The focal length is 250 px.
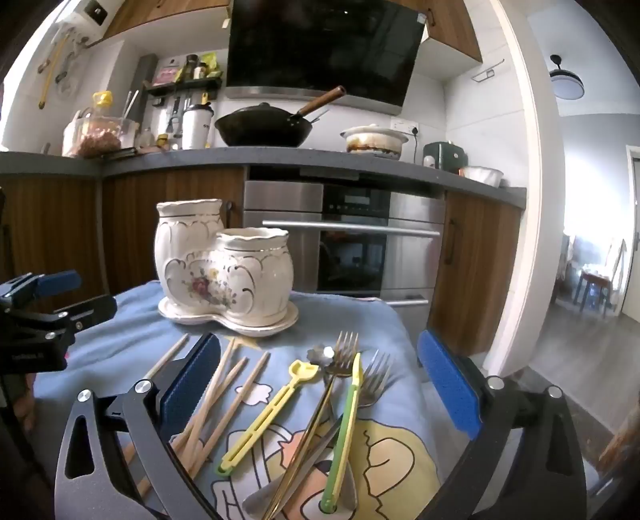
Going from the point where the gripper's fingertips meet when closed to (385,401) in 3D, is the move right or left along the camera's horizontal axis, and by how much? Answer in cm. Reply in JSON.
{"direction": "right", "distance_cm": 5.3}

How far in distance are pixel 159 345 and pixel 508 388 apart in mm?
295

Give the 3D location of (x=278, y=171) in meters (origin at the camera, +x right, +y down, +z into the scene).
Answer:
(-0.123, -0.273, 0.683)

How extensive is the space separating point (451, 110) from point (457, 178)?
866 mm

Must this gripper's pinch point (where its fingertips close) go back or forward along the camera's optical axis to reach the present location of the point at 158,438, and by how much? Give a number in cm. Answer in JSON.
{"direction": "back", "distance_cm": 8.7}

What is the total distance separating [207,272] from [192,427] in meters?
0.159

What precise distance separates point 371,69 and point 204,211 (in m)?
1.163

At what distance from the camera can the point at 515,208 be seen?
2.447 feet

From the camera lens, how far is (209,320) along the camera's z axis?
26.6 centimetres

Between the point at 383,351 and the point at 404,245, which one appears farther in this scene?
the point at 404,245

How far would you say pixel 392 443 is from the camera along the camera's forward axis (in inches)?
5.20

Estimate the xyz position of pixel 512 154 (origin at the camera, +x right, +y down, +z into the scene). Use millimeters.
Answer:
(835, -478, 750)

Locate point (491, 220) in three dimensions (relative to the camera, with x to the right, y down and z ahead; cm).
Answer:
(62.4, -16.0, 73.4)

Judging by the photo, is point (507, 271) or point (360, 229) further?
point (507, 271)

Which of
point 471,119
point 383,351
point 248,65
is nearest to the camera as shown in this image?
point 383,351

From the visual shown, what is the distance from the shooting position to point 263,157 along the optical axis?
54.9cm

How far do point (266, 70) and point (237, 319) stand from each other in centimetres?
116.1

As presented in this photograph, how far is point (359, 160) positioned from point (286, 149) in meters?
0.189

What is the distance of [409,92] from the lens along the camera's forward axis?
3.637ft

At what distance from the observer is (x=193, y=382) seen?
77mm

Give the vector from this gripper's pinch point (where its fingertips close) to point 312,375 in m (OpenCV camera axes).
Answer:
(-0.008, 0.063, 0.075)

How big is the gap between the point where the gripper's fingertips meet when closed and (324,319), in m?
0.190

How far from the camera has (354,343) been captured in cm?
25.9

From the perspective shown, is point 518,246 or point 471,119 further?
point 471,119

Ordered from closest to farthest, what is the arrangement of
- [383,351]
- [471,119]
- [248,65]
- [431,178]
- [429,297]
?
[383,351]
[431,178]
[429,297]
[248,65]
[471,119]

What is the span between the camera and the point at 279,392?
17.8 centimetres

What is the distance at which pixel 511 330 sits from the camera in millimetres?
788
